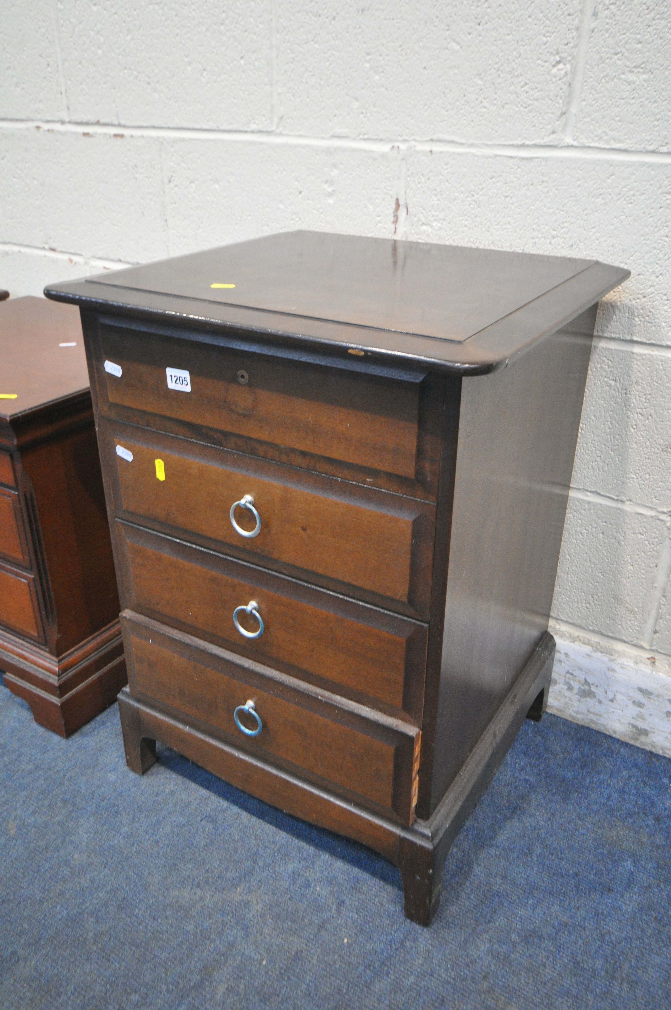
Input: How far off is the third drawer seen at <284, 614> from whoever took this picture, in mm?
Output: 1280 millimeters
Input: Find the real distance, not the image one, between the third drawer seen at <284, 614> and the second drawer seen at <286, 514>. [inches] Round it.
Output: 6 inches
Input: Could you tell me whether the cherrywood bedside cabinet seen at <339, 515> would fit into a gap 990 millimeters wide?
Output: Yep
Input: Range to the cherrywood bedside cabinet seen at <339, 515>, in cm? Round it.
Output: 117 centimeters
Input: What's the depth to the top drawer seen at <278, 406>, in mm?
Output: 1167 millimeters
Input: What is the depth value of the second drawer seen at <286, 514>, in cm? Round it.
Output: 121 centimeters
